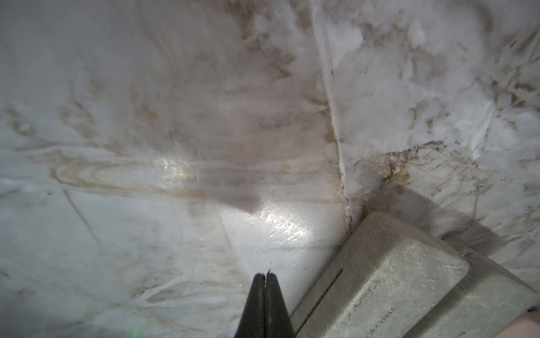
Quick one: depth of point (x=273, y=15)? Reply in plain English. -> Measured from the camera, point (x=273, y=15) is 8.2 cm away.
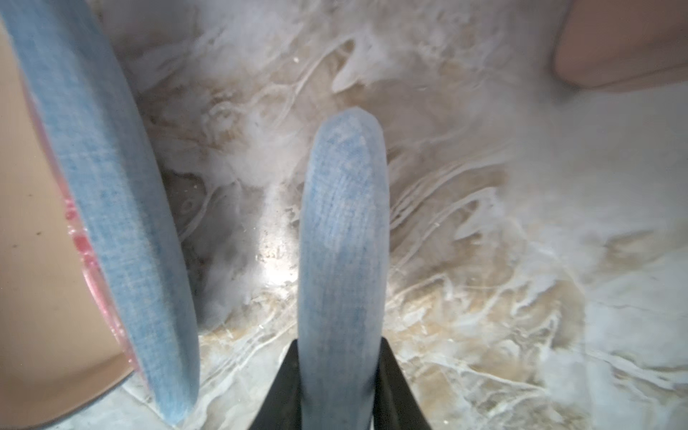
Quick one: depth of point (x=281, y=249)? Reply in plain English. -> Measured from the camera, point (x=281, y=249) is 13.0 cm away.
